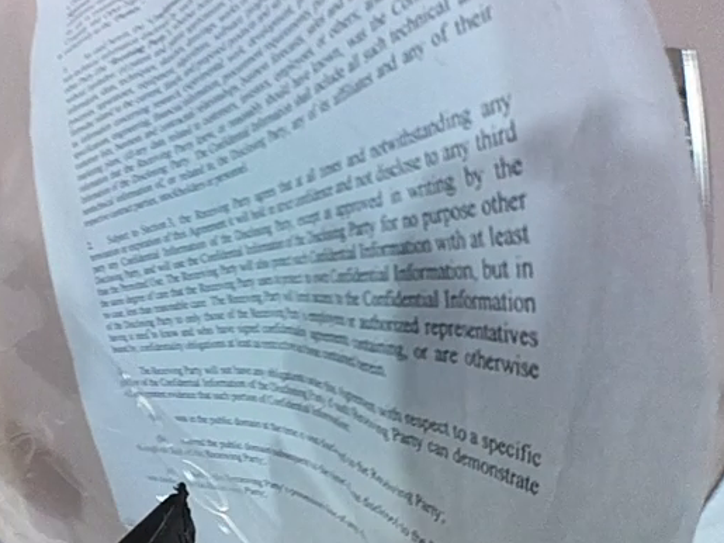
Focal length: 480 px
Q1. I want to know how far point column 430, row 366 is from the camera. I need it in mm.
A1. Approx. 126 mm.

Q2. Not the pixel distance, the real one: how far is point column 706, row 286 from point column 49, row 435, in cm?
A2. Approx. 26 cm.

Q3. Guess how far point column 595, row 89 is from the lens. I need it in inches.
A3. Approx. 4 in.

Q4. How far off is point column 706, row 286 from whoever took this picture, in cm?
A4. Approx. 10 cm.

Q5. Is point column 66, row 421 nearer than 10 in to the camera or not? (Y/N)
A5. Y.

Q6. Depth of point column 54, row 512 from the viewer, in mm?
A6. Approx. 191 mm.

